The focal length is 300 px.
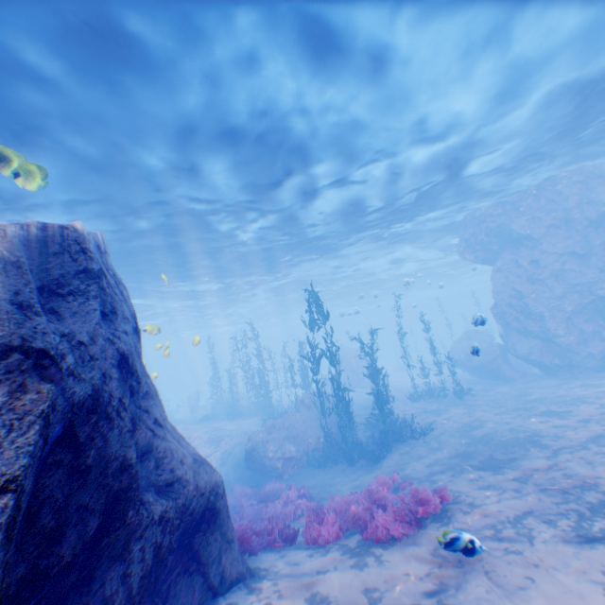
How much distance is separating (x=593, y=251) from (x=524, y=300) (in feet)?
14.6

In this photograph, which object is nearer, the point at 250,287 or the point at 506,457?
the point at 506,457

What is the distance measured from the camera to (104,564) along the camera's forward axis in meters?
3.23

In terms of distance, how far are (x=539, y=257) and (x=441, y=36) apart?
16.2 meters

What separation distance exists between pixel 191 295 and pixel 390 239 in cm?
2093

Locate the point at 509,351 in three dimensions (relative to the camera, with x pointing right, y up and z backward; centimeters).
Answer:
(1404, -329, -2047)

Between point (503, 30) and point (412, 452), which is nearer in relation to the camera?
point (503, 30)

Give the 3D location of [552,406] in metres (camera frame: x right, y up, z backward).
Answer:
(10.76, -4.45, -13.02)

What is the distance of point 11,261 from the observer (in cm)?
287

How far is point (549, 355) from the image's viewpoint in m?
18.9

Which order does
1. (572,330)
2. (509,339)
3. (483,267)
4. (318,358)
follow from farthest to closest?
(483,267) → (509,339) → (572,330) → (318,358)

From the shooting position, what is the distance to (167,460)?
4918mm

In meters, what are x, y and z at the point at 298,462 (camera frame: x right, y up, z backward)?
(-0.22, -8.16, -15.41)

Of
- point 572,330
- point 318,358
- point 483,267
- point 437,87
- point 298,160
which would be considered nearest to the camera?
point 437,87

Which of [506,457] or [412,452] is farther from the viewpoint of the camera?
[412,452]

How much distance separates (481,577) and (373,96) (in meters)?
13.5

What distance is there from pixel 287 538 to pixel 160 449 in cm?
487

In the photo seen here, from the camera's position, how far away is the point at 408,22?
8.78 metres

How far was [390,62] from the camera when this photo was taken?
994cm

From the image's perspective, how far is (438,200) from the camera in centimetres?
2078

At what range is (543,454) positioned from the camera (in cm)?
869

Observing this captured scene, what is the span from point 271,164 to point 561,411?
15.9m

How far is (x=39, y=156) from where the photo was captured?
433 inches
